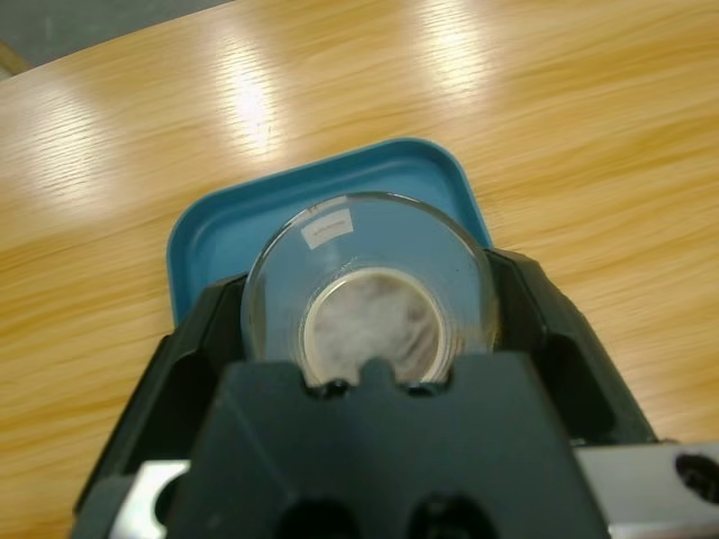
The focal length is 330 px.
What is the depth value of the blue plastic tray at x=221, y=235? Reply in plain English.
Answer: The camera sees the blue plastic tray at x=221, y=235 at a depth of 19.6 centimetres.
